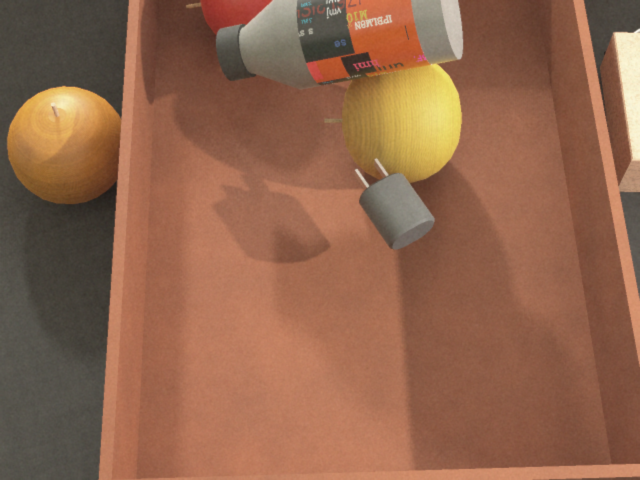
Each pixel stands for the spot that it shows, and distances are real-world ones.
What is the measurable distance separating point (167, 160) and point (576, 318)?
25.7 centimetres

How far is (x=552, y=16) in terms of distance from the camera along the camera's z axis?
673mm

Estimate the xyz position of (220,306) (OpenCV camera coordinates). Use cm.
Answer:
(-5.6, 3.7, 60.9)

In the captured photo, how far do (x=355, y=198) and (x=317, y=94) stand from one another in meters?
0.078

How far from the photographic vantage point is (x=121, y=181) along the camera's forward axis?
0.563 metres

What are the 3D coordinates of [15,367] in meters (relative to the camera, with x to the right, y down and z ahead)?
(-0.167, 0.070, 0.595)

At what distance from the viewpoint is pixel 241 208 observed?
0.639m

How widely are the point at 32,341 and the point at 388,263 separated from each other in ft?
0.671

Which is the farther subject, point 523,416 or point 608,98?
point 608,98

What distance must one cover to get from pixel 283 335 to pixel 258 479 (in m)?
0.124

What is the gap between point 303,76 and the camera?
58.4 cm

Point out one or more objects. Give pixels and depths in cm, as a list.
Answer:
- bottle (340,40): 56.6 cm

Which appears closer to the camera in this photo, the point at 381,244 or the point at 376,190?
the point at 376,190

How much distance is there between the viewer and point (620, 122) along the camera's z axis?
64.2cm

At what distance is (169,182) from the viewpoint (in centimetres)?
64.7

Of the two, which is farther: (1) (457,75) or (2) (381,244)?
(1) (457,75)

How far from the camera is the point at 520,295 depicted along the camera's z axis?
614 millimetres

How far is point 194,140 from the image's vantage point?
0.661 meters
